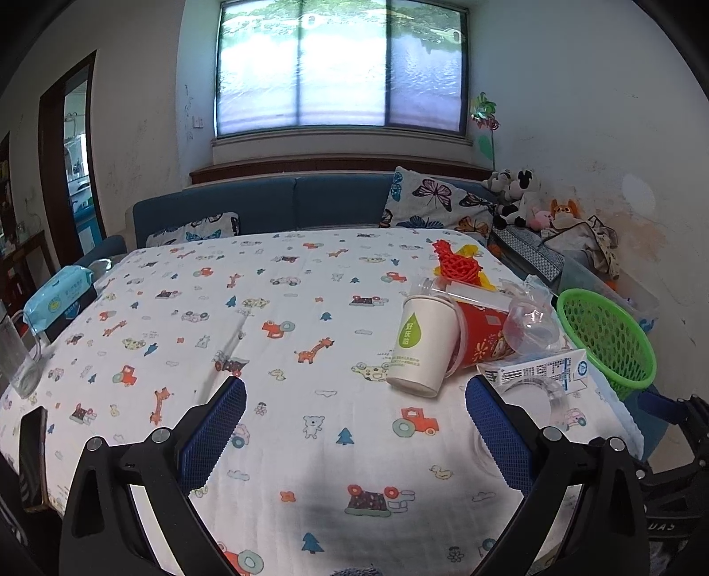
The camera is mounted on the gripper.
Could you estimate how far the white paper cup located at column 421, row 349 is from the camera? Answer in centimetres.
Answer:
Somewhere near 24.0 centimetres.
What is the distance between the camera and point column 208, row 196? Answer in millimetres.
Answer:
I'd estimate 1248 millimetres.
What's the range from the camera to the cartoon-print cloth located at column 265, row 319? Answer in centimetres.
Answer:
The cartoon-print cloth located at column 265, row 319 sits about 37.1 centimetres away.
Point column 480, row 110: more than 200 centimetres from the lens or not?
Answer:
No
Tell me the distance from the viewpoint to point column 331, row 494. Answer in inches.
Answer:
I'd say 7.1 inches.
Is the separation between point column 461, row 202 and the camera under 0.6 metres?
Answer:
No
